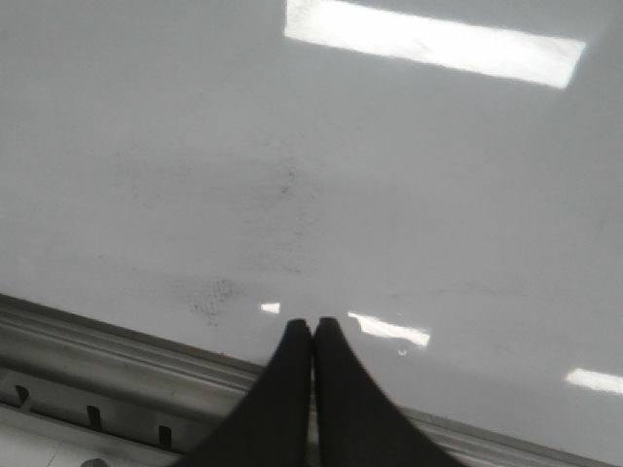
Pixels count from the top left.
Is the point at (580, 78) out past 400 millimetres from the camera? (yes/no) No.
Along the viewing direction, how far away is the point at (494, 230)? Answer in a sentence. The depth at the point at (494, 230) is 157 millimetres.
depth from camera for the point at (215, 359)
Answer in a sentence. The depth at the point at (215, 359) is 153 millimetres.
How far are the point at (567, 16) and the point at (580, 78) from each other? Answer in a sentence. The actual distance between the point at (567, 16) and the point at (580, 78) is close to 22 millimetres.
is the point at (567, 16) further away than 400 millimetres from cam
(yes/no) No.
Estimate the distance from the camera to the point at (523, 303). Answer in a sentence. The distance from the camera to the point at (523, 303) is 156 millimetres.
